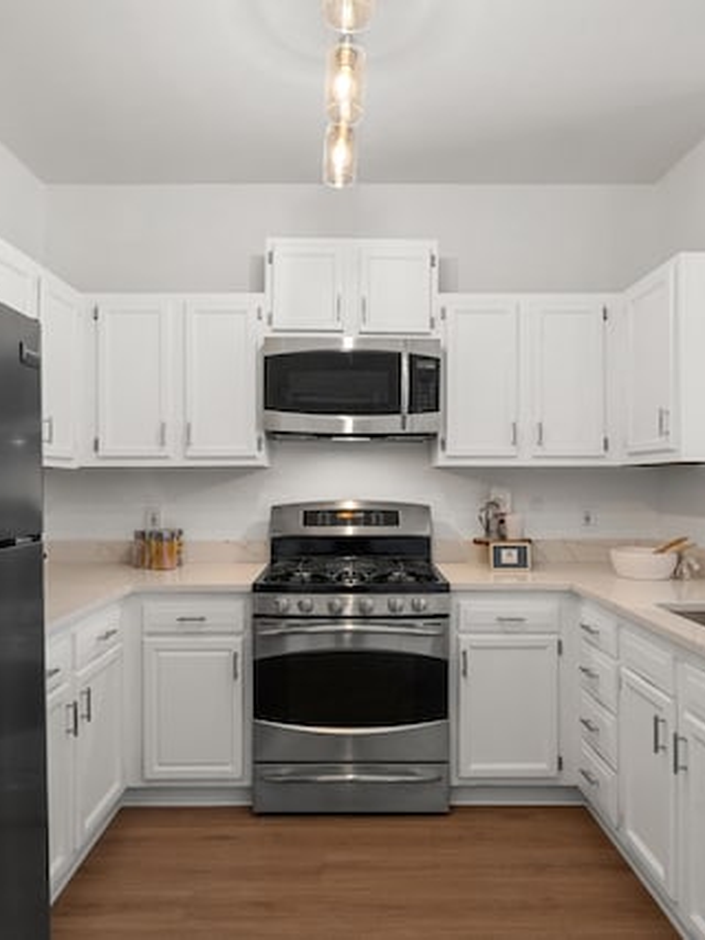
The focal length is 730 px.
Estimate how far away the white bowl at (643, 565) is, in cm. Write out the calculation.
Endpoints: (609, 560), (678, 560)
True size ≈ 28.2 cm
Apparent size = 678 - 609 = 69 px
Distance = focal length · true size / apparent size = 730 · 28.2 / 69 = 298.3 cm
